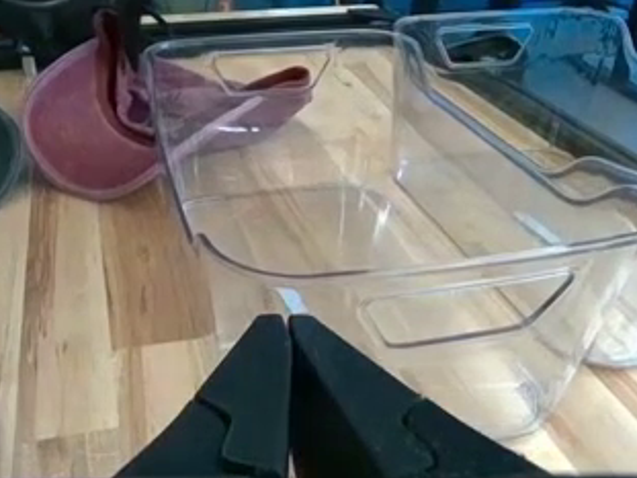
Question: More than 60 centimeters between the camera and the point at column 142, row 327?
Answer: no

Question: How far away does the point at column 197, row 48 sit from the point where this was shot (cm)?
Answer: roughly 70.1 centimeters

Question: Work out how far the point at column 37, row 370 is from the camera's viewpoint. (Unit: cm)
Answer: roughly 30.0 centimeters

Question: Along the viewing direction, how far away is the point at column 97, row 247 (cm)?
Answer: roughly 39.0 centimeters

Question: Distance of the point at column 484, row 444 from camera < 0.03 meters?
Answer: no

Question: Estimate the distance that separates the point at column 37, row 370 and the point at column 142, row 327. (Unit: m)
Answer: roughly 0.056 meters

